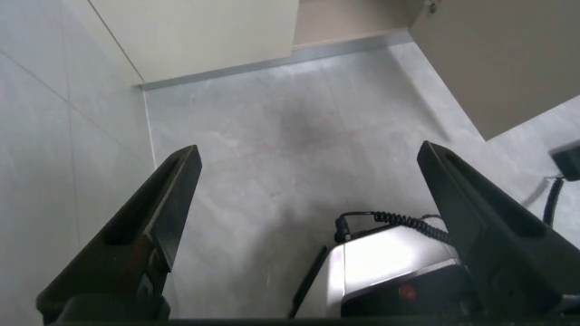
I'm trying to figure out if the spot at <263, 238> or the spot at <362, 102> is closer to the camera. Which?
The nearer to the camera, of the spot at <263, 238> and the spot at <362, 102>, is the spot at <263, 238>.
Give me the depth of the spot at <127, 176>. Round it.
In camera coordinates, the spot at <127, 176> has a depth of 60 centimeters.
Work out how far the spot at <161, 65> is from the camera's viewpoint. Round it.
The distance from the camera to the spot at <161, 65> is 71 centimeters.
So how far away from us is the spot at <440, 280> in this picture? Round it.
In this image, the depth of the spot at <440, 280> is roughly 54 centimeters.
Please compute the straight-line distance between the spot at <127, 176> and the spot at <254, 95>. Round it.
The Euclidean distance from the spot at <127, 176> to the spot at <254, 95> measures 44 centimeters.
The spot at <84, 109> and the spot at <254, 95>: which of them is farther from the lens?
Between the spot at <84, 109> and the spot at <254, 95>, the greater distance from the camera belongs to the spot at <254, 95>.
